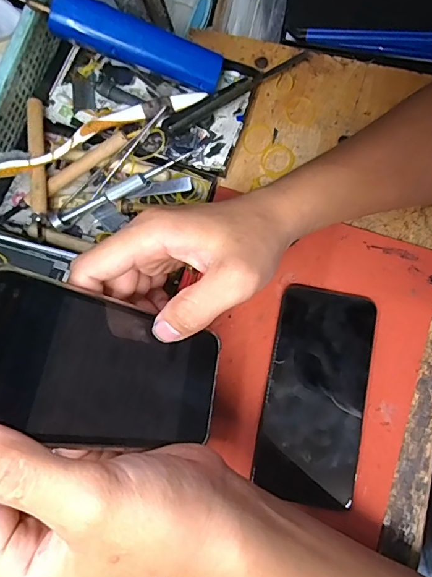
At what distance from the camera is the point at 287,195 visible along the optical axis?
271 millimetres

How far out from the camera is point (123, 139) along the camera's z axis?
362mm

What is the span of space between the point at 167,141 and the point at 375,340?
9.45 inches

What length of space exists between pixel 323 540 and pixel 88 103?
1.251 feet

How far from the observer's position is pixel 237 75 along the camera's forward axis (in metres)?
0.378

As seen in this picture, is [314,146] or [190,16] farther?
[190,16]

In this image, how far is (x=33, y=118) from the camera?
37.4 centimetres

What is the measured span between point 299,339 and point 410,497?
14.4 centimetres

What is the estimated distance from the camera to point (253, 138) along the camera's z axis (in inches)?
14.78

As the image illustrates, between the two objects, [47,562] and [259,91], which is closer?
[47,562]

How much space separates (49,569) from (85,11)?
346 mm

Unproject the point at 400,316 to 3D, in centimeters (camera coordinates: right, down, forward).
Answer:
(15.0, 2.2, 33.5)

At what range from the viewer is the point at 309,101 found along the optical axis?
37.1 cm

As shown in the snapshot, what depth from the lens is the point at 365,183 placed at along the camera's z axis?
276 millimetres

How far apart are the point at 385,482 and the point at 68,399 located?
23.9 centimetres

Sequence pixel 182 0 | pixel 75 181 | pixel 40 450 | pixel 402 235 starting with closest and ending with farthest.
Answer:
pixel 40 450, pixel 402 235, pixel 75 181, pixel 182 0

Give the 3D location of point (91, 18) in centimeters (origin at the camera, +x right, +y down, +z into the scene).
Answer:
(-9.2, -20.4, 32.8)

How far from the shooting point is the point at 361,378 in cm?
32.3

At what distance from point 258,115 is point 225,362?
216 mm

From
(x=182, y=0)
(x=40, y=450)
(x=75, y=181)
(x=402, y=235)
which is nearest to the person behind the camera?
(x=40, y=450)

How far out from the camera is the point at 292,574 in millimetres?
226

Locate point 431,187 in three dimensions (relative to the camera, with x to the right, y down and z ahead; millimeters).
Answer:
(165, -78, 304)

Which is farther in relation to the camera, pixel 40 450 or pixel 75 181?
pixel 75 181
